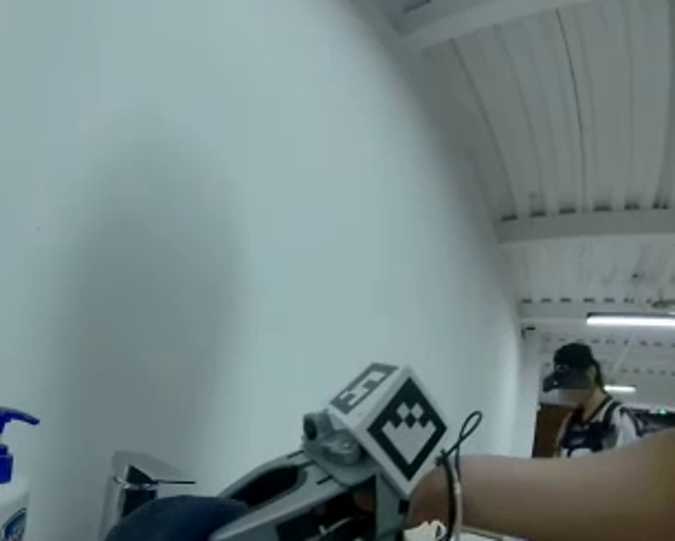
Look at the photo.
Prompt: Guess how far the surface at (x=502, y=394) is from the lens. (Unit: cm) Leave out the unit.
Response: 244.3

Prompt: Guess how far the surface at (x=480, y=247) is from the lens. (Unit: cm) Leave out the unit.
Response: 202.9

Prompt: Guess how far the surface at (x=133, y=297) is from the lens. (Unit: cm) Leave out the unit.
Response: 33.0

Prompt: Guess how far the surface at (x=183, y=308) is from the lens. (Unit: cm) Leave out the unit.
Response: 38.4

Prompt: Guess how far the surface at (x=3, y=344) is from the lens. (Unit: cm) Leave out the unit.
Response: 20.2

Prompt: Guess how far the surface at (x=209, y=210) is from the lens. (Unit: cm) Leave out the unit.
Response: 45.4

